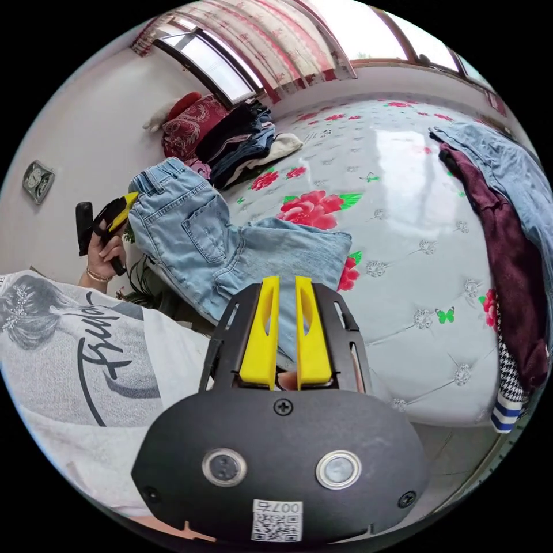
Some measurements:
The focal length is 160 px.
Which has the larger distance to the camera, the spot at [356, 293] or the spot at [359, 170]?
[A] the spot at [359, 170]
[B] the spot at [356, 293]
A
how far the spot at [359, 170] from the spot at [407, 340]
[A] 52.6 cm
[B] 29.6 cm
A
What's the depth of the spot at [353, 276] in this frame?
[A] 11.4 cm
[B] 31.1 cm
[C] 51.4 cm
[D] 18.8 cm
B
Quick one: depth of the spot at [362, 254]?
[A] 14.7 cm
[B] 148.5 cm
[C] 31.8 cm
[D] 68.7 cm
C
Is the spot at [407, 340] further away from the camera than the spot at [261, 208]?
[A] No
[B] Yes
A
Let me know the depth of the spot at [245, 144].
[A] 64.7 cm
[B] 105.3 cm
A
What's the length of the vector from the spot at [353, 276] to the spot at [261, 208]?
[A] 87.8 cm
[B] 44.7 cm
B
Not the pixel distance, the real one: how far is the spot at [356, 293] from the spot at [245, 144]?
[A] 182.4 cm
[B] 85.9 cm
B
